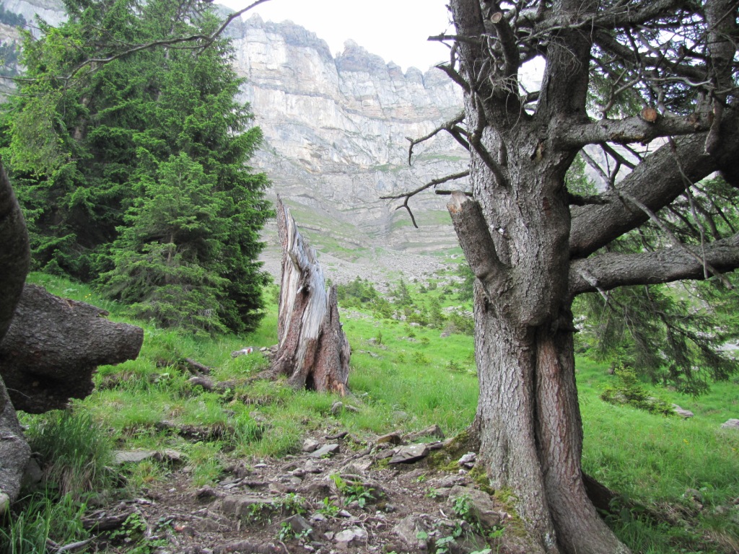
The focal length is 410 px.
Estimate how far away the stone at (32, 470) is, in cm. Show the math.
Edges: (35, 457), (24, 488)
True span ≈ 20.3 cm
Span in pixels = √((35 − 24)² + (488 − 457)²) = 33 px
Distance from the camera = focal length × true span ÷ span in pixels = 410 × 20.3 ÷ 33 = 252.2 cm
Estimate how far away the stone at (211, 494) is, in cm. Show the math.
Edges: (196, 498), (222, 492)
True span ≈ 20.1 cm
Span in pixels = √((222 − 196)² + (498 − 492)²) = 27 px
Distance from the camera = focal length × true span ÷ span in pixels = 410 × 20.1 ÷ 27 = 305.2 cm
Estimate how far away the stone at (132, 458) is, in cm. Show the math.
Edges: (114, 455), (157, 453)
True span ≈ 37.1 cm
Span in pixels = √((157 − 114)² + (455 − 453)²) = 43 px
Distance from the camera = focal length × true span ÷ span in pixels = 410 × 37.1 ÷ 43 = 353.7 cm
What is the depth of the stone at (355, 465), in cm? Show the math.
Edges: (341, 472), (372, 461)
True span ≈ 32.9 cm
Span in pixels = √((372 − 341)² + (472 − 461)²) = 33 px
Distance from the camera = focal length × true span ÷ span in pixels = 410 × 32.9 ÷ 33 = 408.8 cm
